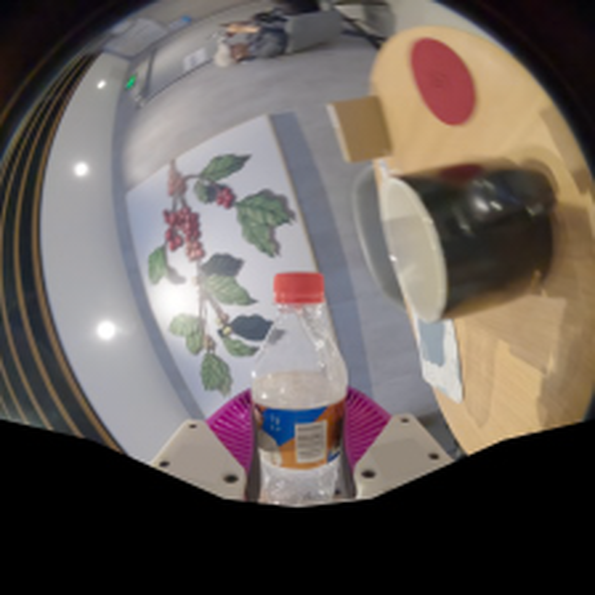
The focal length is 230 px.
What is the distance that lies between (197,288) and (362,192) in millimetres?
1110

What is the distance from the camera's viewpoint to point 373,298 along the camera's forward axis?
4.331 feet

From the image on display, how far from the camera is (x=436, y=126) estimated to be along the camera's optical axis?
0.512 ft

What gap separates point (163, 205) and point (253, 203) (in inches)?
26.33

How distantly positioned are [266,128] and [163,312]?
55.44 inches

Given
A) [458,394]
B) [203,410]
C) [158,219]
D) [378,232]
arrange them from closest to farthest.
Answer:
[458,394], [378,232], [158,219], [203,410]

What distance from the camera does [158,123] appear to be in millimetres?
1175

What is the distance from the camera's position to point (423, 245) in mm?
115

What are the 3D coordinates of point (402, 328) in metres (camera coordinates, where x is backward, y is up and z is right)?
(-1.342, -0.197, 0.654)

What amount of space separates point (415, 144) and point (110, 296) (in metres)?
2.075

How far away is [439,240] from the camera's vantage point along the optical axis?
96mm

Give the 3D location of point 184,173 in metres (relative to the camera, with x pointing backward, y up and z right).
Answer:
(-1.223, 0.794, -0.733)

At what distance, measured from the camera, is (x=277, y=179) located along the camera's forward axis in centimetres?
117.4

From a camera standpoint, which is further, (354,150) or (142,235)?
(142,235)

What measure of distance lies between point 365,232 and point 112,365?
196.8 cm

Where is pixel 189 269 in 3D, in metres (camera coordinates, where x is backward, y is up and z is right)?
(-1.369, 0.171, -0.688)

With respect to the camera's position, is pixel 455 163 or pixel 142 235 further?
pixel 142 235

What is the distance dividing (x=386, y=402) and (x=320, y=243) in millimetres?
1217

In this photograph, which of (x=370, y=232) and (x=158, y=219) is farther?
(x=158, y=219)

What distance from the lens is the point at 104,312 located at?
1.345 meters

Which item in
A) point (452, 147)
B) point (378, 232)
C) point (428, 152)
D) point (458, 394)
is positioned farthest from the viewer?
point (378, 232)

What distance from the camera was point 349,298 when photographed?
1337 millimetres

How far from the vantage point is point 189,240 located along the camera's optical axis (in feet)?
4.341
